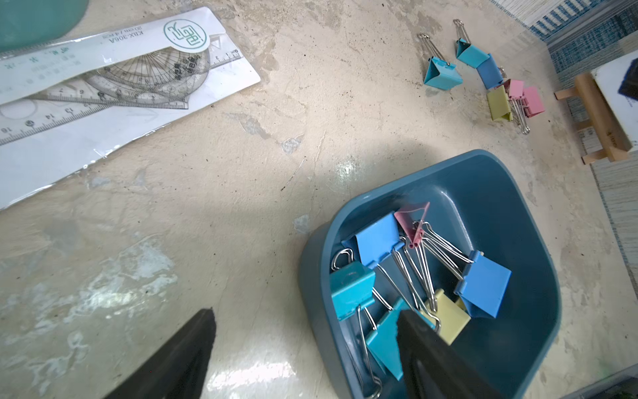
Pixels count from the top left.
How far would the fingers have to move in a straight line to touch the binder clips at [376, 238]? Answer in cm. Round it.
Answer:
Approx. 12 centimeters
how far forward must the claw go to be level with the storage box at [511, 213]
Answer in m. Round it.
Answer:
Approx. 0.13 meters
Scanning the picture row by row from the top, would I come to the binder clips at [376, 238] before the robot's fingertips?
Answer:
Yes
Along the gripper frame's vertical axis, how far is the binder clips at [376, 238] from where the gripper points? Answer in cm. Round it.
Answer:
Down by 3 centimeters
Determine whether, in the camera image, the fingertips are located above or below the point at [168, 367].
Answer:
Above
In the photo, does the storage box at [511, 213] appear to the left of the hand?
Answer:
No
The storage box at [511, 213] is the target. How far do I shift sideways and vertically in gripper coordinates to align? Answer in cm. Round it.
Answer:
Right by 20 centimeters, down by 3 centimeters
